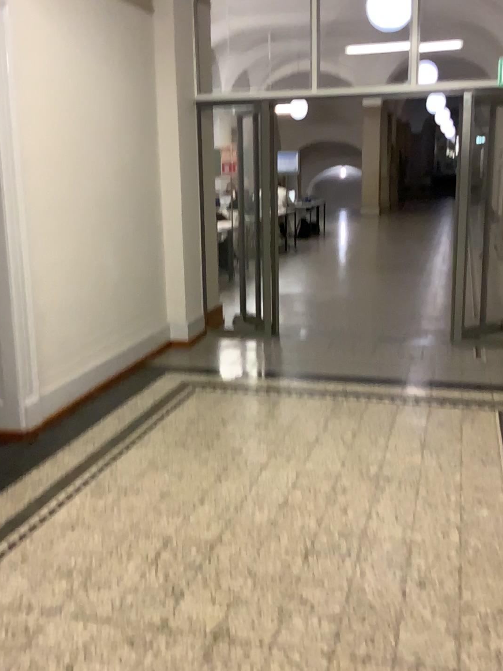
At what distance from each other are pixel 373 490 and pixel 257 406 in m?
1.31

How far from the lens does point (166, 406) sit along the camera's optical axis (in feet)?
15.6

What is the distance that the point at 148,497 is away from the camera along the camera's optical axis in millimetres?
3514

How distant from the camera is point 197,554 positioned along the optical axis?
9.92 ft

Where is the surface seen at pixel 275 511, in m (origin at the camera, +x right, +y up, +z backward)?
(0.11, -0.79, -3.36)

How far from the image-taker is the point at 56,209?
4766 mm

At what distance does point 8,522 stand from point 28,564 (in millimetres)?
397

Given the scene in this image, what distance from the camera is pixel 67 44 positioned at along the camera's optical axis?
4770 millimetres

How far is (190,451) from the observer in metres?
4.03

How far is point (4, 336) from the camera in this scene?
171 inches

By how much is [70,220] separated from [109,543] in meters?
2.51

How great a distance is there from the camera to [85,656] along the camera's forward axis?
2429mm

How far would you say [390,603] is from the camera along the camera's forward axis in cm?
266

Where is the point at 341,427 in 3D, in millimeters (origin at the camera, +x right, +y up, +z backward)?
(523, -533, -4326)

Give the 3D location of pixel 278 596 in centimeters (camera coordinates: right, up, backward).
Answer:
(10, -94, -272)
